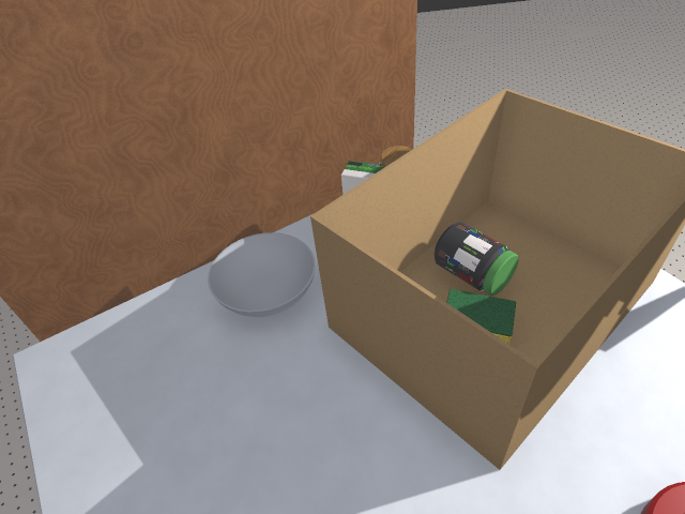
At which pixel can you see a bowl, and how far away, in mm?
[261,274], 828 mm

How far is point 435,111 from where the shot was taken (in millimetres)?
2810

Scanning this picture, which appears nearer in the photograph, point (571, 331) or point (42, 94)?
point (571, 331)

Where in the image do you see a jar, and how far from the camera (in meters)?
[475,258], 0.724 meters

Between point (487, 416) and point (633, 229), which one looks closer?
point (487, 416)

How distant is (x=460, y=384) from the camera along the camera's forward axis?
1.771 ft

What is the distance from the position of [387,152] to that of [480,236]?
23.9cm

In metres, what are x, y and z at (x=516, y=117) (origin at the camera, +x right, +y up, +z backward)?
(0.271, 0.218, -0.774)

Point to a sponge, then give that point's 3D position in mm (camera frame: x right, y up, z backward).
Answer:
(486, 312), at (205, -78, -706)

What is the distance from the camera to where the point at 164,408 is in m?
0.672

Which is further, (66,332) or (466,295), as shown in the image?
(66,332)

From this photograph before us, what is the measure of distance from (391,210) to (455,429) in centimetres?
30.0

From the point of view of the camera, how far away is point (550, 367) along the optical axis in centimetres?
47.3

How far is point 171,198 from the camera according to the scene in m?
0.950

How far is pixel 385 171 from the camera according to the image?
64.5cm

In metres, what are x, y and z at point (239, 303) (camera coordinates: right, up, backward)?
(-0.162, -0.073, -0.781)

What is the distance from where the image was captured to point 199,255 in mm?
1066

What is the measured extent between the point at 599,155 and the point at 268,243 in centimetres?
52.2

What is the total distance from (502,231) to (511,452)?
0.399 meters

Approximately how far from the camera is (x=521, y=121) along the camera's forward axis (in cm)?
77.1
